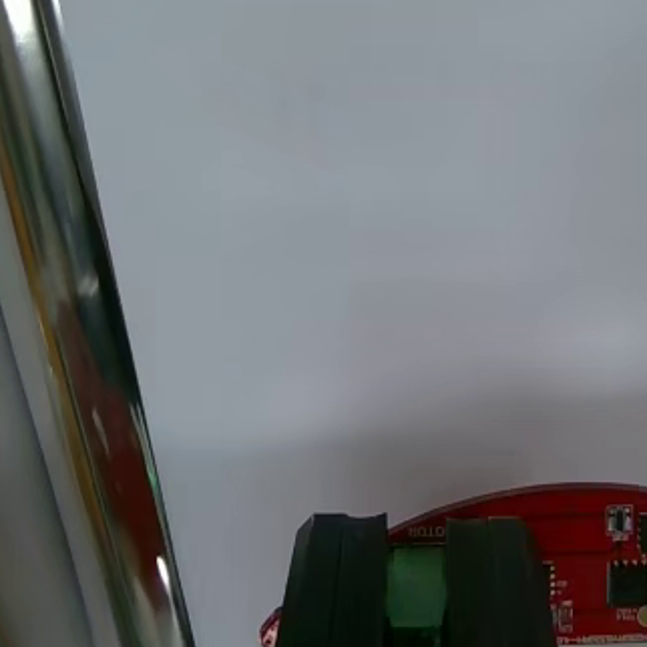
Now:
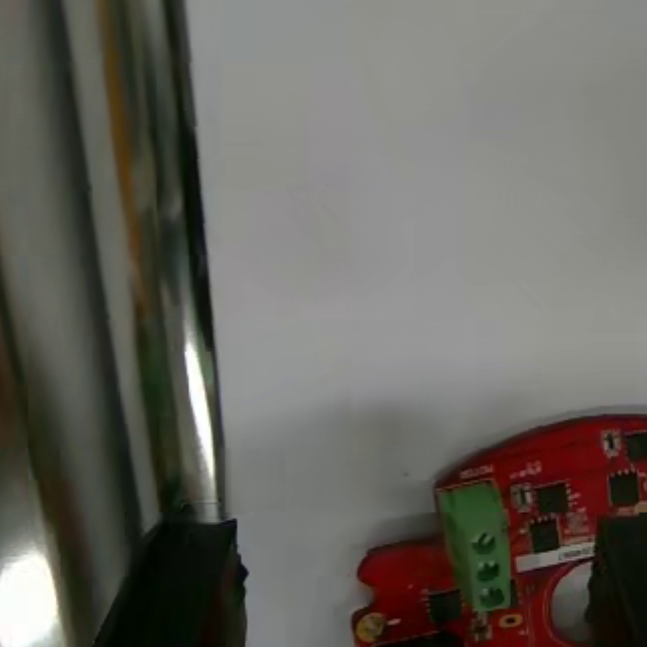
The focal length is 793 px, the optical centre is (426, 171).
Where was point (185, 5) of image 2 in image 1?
[76, 106]
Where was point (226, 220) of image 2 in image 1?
[137, 290]
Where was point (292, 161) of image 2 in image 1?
[188, 232]
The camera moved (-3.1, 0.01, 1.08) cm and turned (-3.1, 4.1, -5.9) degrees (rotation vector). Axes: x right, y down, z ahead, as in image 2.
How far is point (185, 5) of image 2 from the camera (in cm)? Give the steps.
In image 1: (76, 106)
Lens distortion: small
With the camera's turn undone = (76, 106) rotated by (3.1, -4.1, 5.9) degrees = (14, 19)
Parallax in x = 14 - 185 = -171 px
Pixels from centre = 14 - 426 = -412 px
Depth = (focal length * move right - pixels from centre * move ahead) / parallax = (793 * (-3.1) - (-412) * 1.08) / (-171) = (-2458.3 - (-444.96)) / (-171) = -2013.34 / (-171) = 11.8 cm
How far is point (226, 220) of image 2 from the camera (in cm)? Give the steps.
In image 1: (137, 290)
Lens distortion: small
With the camera's turn undone = (137, 290) rotated by (3.1, -4.1, 5.9) degrees = (64, 215)
Parallax in x = 64 - 226 = -162 px
Pixels from centre = 64 - 426 = -362 px
Depth = (focal length * move right - pixels from centre * move ahead) / parallax = (793 * (-3.1) - (-362) * 1.08) / (-162) = (-2458.3 - (-390.96)) / (-162) = -2067.34 / (-162) = 12.8 cm
